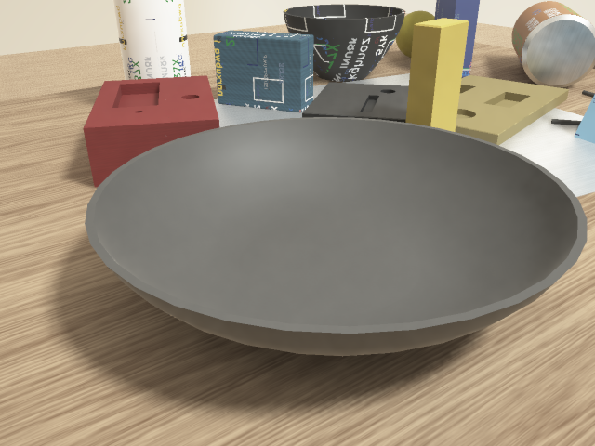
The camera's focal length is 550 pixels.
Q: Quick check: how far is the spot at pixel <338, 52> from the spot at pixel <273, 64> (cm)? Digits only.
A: 10
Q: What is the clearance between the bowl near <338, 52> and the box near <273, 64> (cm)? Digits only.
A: 5
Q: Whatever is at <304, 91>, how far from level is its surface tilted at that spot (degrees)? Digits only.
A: 90
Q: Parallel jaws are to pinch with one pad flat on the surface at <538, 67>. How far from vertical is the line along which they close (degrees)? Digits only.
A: 90
